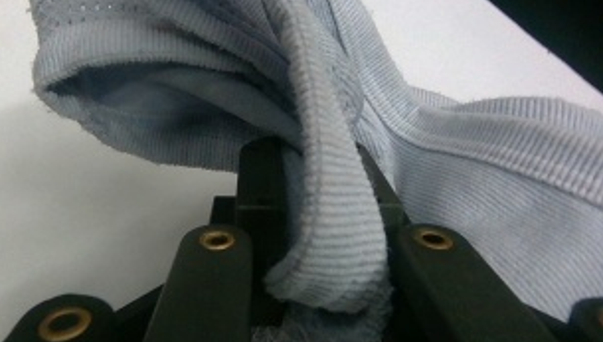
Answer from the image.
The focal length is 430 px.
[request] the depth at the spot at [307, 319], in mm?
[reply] 81
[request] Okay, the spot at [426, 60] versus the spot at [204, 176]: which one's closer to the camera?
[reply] spot at [204, 176]
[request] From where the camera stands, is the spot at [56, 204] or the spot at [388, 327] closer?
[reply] spot at [388, 327]
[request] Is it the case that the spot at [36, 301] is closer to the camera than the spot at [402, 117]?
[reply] no
